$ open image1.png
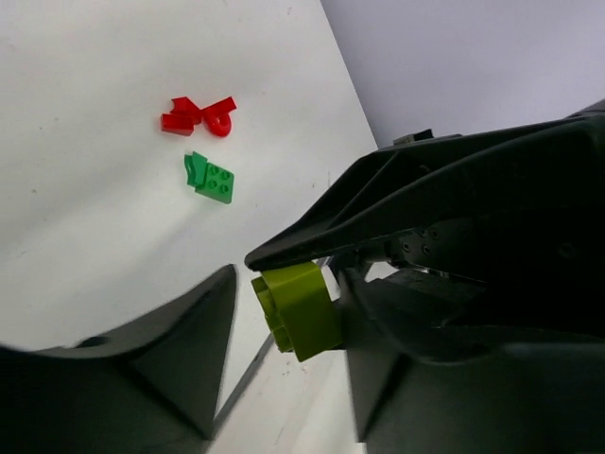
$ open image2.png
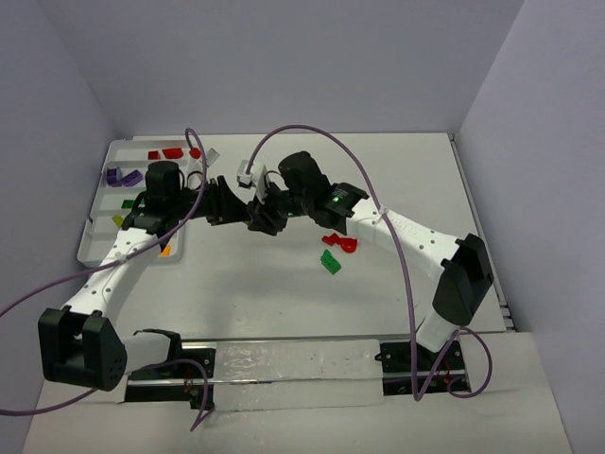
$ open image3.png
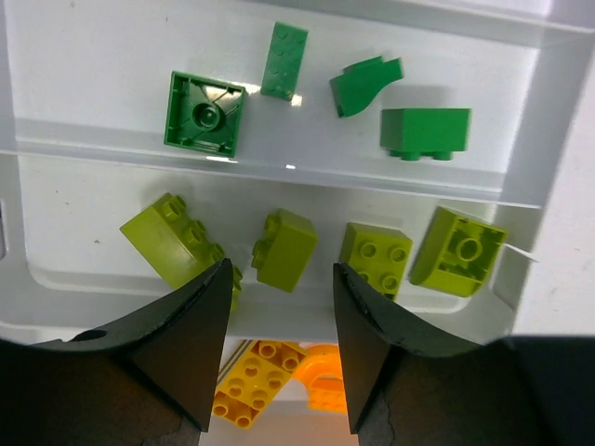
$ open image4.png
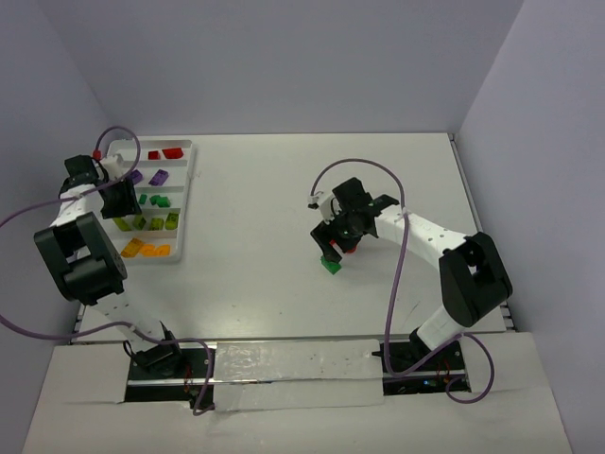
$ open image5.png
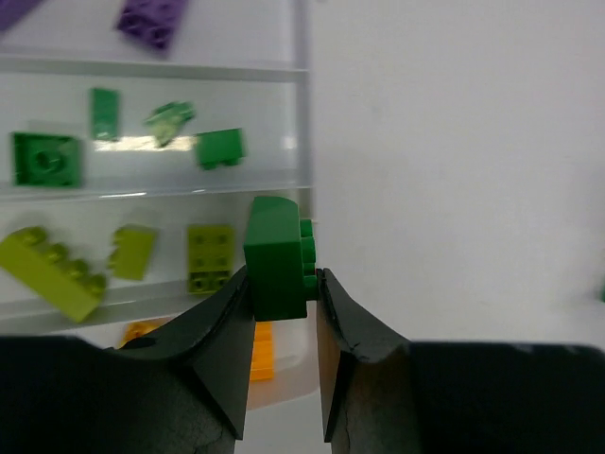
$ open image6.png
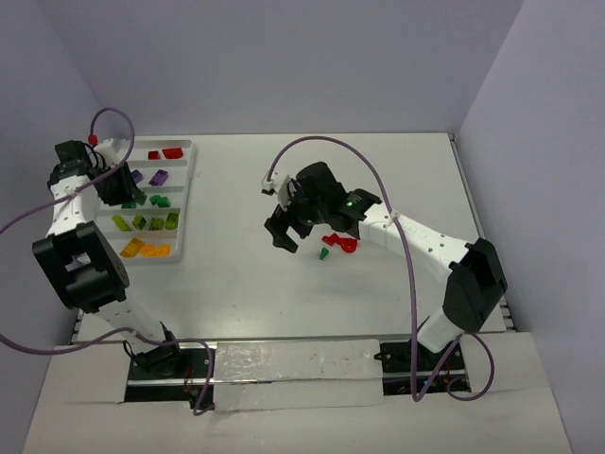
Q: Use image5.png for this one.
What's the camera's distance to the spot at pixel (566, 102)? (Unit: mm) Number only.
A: 387
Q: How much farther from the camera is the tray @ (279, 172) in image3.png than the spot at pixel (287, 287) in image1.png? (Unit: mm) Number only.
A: 63
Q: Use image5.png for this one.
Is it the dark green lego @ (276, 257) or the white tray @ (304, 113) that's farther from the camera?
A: white tray
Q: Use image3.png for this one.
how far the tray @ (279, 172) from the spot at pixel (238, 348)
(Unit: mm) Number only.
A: 107
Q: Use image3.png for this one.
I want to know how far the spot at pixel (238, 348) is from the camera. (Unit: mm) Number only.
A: 216
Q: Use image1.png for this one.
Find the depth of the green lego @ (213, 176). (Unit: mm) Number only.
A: 403
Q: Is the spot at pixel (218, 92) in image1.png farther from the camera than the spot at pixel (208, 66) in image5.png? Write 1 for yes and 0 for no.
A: 1
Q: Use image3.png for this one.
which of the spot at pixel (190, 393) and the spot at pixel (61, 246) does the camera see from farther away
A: spot at pixel (61, 246)
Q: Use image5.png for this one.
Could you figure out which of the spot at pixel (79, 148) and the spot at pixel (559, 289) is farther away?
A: spot at pixel (559, 289)
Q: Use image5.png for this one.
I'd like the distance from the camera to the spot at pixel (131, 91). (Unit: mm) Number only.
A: 248
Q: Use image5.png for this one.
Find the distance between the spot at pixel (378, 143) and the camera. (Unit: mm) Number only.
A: 320
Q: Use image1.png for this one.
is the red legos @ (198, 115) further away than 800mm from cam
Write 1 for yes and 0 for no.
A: 0
